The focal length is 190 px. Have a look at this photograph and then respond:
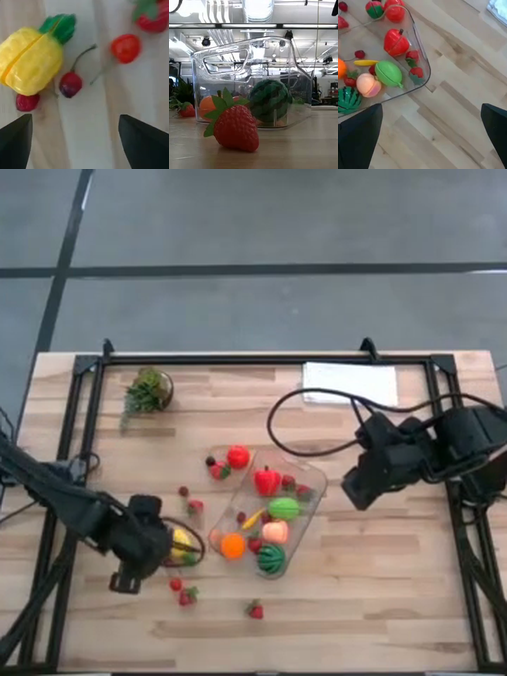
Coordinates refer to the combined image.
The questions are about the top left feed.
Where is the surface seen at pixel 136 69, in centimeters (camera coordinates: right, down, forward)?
(4.8, -1.4, 18.4)

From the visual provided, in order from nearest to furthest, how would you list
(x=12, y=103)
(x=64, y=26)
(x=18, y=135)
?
(x=18, y=135), (x=64, y=26), (x=12, y=103)

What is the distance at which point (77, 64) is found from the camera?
6.92 inches

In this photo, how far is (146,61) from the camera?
0.185 metres

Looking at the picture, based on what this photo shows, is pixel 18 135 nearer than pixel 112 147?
Yes

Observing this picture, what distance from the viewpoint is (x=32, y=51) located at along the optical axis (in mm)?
130

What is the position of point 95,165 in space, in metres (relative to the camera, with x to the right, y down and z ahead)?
(0.011, 0.083, 0.190)

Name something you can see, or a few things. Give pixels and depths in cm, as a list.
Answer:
- green crown [63,29]: 14.7 cm
- orange-red cherry tomato [126,47]: 16.2 cm

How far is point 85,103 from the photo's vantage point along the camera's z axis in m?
0.181

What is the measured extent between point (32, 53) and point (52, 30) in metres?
0.027

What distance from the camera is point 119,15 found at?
0.177 m

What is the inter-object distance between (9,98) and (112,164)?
12.2cm

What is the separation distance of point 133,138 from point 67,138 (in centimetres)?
10.2

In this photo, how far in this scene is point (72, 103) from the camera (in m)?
0.179

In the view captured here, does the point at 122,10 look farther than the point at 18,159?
Yes

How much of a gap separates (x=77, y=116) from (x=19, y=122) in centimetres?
9.7

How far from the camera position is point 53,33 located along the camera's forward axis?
0.469 ft

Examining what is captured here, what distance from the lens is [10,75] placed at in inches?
5.09
